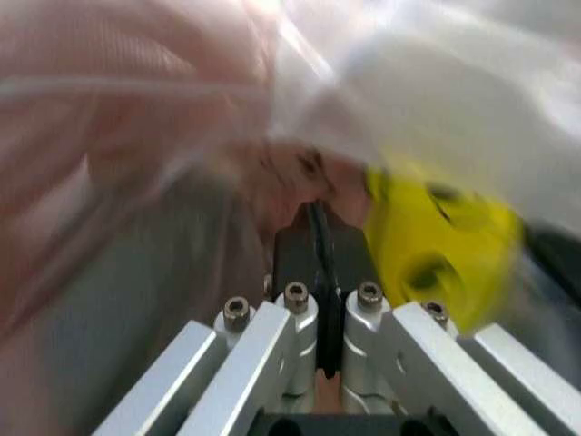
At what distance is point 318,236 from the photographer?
0.114 meters
